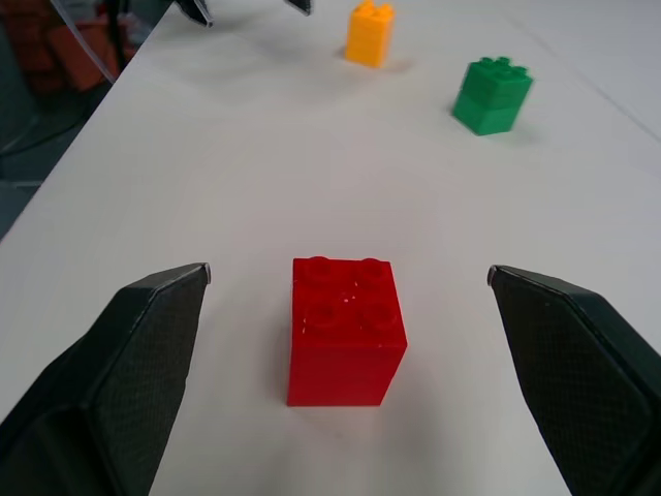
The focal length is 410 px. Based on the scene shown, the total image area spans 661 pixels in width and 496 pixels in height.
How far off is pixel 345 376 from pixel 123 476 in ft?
0.224

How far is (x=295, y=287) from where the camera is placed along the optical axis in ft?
0.386

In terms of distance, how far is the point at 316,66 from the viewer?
32.4 cm

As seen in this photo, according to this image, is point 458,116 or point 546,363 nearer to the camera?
point 546,363

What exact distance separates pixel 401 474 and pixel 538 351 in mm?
63

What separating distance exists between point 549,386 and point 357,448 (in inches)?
2.70

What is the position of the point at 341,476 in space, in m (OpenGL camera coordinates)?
(0.006, -0.068, -0.119)

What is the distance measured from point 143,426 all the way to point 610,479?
0.073 m

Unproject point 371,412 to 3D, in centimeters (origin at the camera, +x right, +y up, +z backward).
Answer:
(1.6, -5.4, -13.2)

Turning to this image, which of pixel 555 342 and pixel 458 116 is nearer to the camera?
pixel 555 342

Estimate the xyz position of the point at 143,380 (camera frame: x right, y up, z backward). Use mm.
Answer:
(-29, -22, -65)

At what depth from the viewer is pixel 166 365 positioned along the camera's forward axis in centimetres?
7.4

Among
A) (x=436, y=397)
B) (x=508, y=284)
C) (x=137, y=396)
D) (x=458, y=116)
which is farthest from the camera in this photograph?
(x=458, y=116)

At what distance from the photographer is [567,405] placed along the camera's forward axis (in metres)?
0.070

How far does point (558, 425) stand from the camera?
0.239ft

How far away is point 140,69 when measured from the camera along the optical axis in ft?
0.963

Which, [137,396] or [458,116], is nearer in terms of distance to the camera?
[137,396]

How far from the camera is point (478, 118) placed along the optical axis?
26.2 centimetres

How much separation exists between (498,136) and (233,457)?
24.7 centimetres

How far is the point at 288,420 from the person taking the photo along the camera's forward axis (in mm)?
129

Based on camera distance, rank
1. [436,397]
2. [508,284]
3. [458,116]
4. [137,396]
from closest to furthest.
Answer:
[137,396] < [508,284] < [436,397] < [458,116]

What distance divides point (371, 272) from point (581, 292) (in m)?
0.059

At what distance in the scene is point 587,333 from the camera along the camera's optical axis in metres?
0.066
